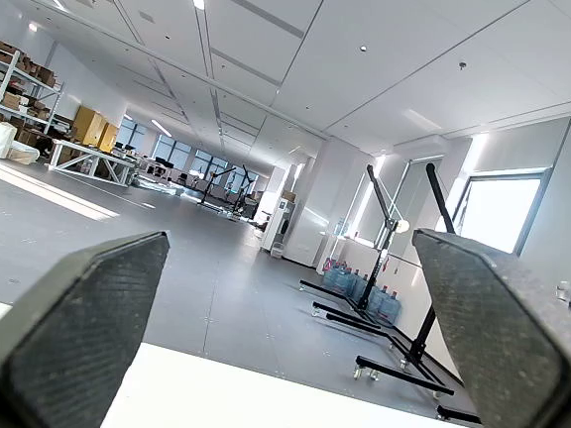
How much more depth does pixel x=323, y=421 have than pixel x=550, y=295? -> 300 mm
Less than 40 mm from the camera: is that where pixel x=472, y=390 is? -> no
Say the depth of pixel x=97, y=348. -> 62 mm
Quick one: depth of pixel x=436, y=280? -> 84 mm
